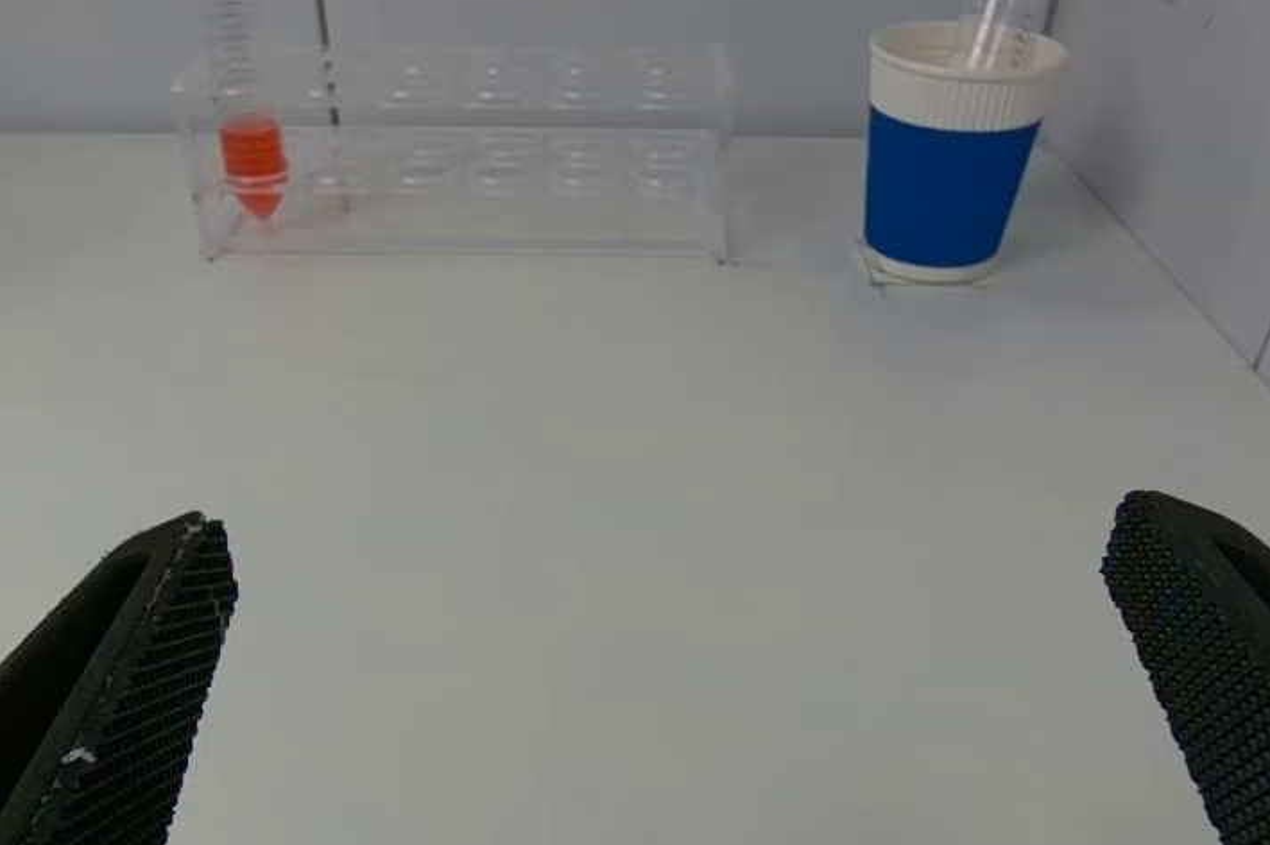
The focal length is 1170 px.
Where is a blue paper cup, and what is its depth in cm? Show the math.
Pixel: (957, 119)
Endpoints: (956, 281), (967, 70)
Apparent size = √((967 − 956)² + (281 − 70)²) = 211 px
Actual size ≈ 8.7 cm
Depth = focal length × actual size / apparent size = 1170 × 8.7 / 211 = 48.2 cm
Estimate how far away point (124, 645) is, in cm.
10.4
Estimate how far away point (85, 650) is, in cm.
10.5
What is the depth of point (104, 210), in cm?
57.1
